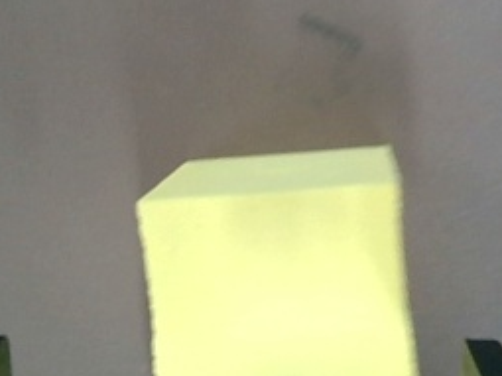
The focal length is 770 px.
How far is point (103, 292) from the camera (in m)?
0.24
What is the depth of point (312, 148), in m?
0.23
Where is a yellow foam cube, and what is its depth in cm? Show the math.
Position in the image: (274, 252)
Edges: (153, 313), (406, 289)
Span in pixels = √((406 - 153)² + (313 - 289)²) = 254 px
True span ≈ 5.9 cm
Depth = focal length × true span / span in pixels = 770 × 5.9 / 254 = 17.9 cm
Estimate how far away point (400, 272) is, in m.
0.17
